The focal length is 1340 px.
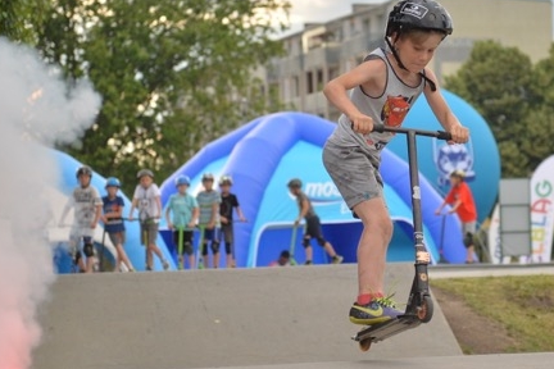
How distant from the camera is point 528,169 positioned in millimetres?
70101

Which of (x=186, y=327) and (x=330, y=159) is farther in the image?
(x=186, y=327)

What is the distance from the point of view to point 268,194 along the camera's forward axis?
2889 centimetres

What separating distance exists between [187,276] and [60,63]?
32484mm

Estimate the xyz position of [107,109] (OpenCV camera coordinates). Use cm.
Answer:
(-568, -252, 4556)

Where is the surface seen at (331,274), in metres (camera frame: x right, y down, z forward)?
(0.57, 0.95, 14.13)

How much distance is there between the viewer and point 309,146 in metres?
30.0

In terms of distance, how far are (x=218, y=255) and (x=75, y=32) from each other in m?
25.3

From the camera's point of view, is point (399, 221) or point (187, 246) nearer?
point (187, 246)

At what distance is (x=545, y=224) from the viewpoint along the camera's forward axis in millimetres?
31471

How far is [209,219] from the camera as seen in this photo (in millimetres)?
22790

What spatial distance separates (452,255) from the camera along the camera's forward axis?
2917 centimetres

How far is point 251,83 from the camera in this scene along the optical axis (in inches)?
1906

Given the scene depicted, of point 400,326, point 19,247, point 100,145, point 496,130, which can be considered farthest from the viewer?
point 496,130

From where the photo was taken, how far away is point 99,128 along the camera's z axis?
4640cm

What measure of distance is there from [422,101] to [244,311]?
26304 millimetres

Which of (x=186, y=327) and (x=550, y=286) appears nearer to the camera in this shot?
(x=186, y=327)

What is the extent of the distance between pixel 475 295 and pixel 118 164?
31687 mm

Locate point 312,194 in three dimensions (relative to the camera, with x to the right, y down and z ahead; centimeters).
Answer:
(76, 21, 2882)

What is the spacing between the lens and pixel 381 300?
7.09 m

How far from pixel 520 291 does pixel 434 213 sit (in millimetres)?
12909

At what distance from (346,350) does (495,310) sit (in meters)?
3.45

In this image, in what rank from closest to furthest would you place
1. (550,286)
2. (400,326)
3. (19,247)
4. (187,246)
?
(400,326) → (19,247) → (550,286) → (187,246)
